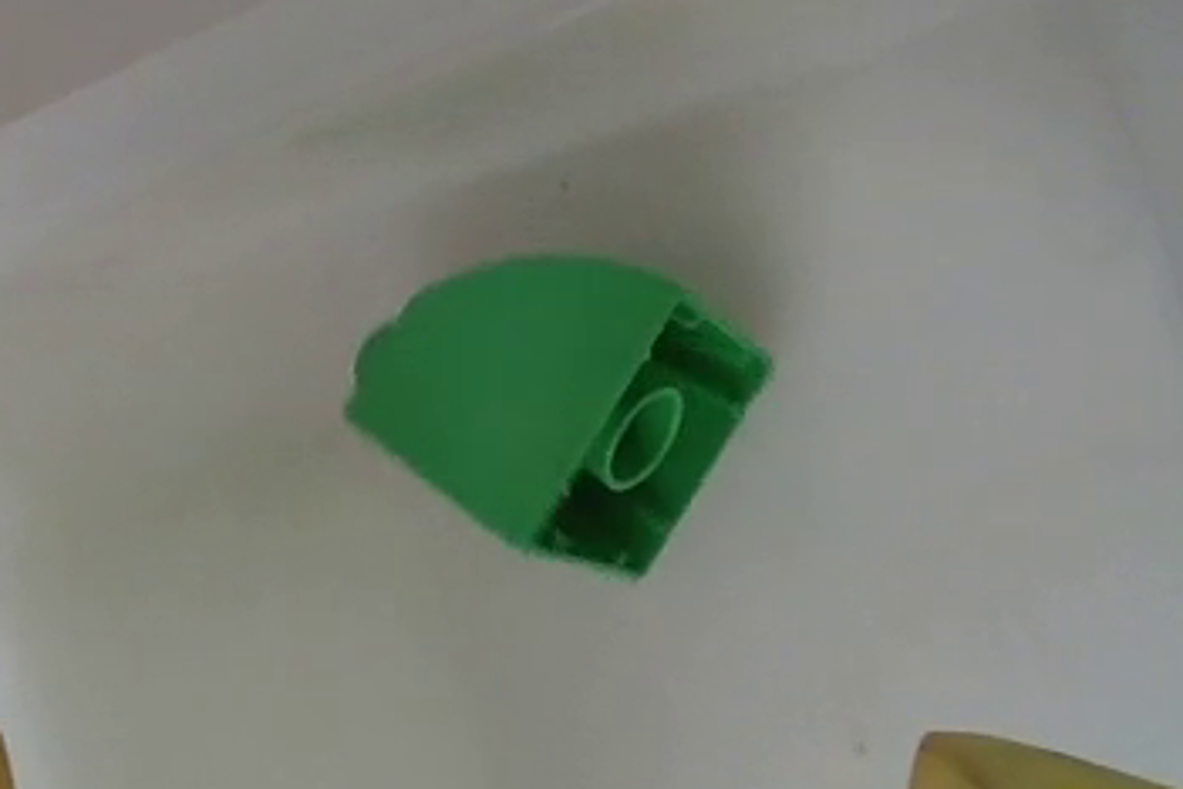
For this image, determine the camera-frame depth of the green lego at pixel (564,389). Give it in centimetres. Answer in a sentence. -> The depth of the green lego at pixel (564,389) is 13.7 cm.
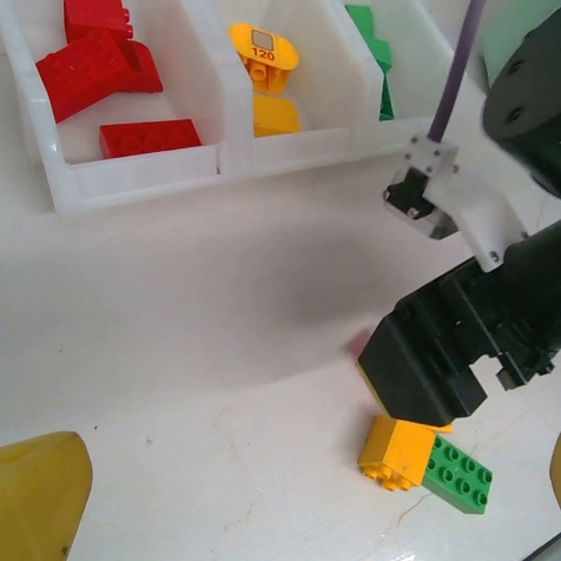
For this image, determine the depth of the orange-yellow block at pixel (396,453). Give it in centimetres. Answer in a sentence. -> The depth of the orange-yellow block at pixel (396,453) is 29.8 cm.
